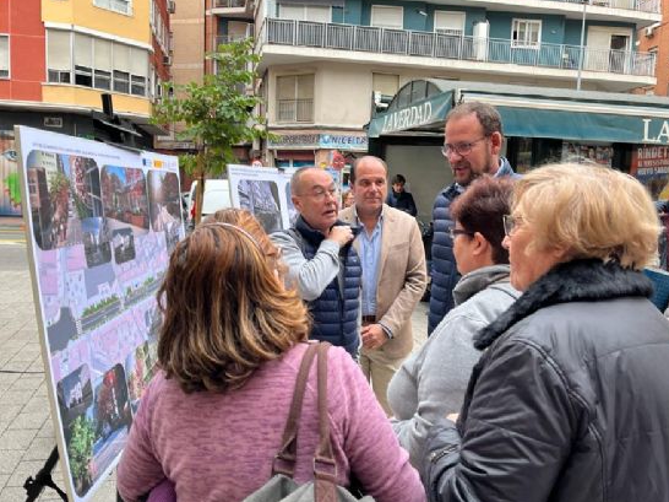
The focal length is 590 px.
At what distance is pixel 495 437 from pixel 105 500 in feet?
9.65

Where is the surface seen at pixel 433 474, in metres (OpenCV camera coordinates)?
(0.24, 0.54, 1.44)

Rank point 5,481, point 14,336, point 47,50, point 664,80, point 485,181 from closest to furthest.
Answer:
point 485,181 < point 5,481 < point 14,336 < point 47,50 < point 664,80

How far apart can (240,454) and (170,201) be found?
2.14 metres

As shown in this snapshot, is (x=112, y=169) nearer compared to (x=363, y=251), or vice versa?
(x=112, y=169)

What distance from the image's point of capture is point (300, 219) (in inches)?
127

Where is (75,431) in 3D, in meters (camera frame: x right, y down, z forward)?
(-0.89, 0.62, 2.03)

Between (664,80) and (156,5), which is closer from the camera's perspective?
(156,5)

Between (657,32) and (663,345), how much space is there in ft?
153

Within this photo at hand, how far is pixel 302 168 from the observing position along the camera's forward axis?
339 cm

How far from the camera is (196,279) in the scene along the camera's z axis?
54.7 inches

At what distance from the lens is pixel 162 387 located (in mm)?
1465

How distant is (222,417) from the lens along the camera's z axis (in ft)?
4.46

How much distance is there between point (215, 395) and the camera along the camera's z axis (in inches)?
54.3

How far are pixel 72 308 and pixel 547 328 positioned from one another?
1564 millimetres

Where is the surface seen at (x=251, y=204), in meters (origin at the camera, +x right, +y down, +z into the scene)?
(-0.70, -0.39, 4.96)

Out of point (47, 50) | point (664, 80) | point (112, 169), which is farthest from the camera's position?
point (664, 80)

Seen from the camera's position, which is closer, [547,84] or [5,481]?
[5,481]

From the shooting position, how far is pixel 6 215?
22938 mm

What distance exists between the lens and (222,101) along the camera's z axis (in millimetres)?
8782

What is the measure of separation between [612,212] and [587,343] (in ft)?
1.03

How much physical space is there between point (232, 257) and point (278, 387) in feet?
1.05

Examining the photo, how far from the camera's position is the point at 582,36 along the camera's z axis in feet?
88.0
